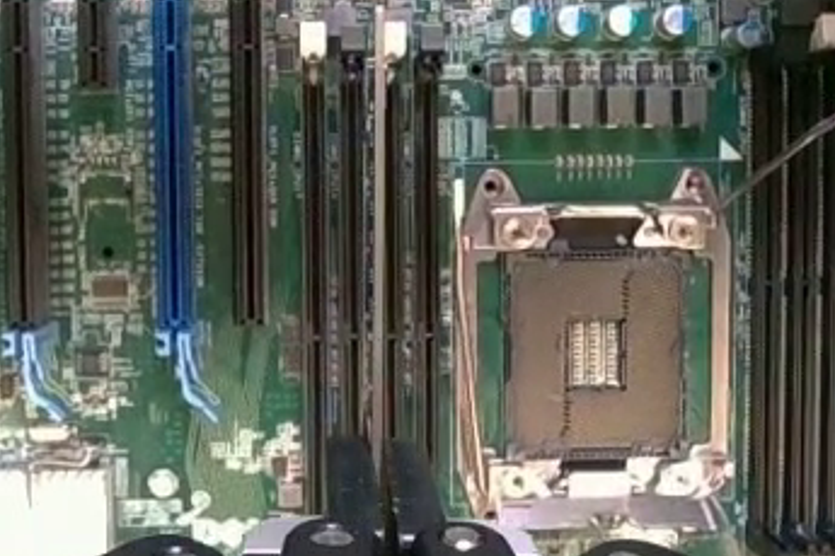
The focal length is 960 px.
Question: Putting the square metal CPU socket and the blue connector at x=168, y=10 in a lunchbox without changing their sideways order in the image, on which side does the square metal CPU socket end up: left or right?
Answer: right

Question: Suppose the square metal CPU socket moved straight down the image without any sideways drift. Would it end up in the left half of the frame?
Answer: no

